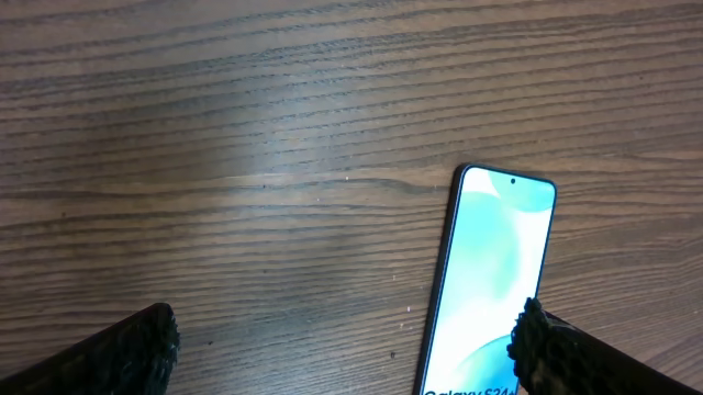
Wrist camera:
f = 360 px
how much deeper in the frame is pixel column 503, row 347 than pixel column 33, row 225
Answer: Approx. 81 millimetres
What's the z-distance of pixel column 114, row 295 from the camera?
Answer: Approx. 161 millimetres
Could you estimate how far pixel column 230, row 237 is from the camera?
Answer: Approx. 175 millimetres
Which of pixel column 38, row 53 and pixel column 565, row 305 is at the greater distance from the camera?
Answer: Pixel column 565, row 305
Pixel column 500, row 150 is how far from the camera?
Answer: Approx. 224 millimetres
Let me check the distance from pixel column 500, row 150 to pixel column 565, row 305.
Answer: Approx. 129 millimetres
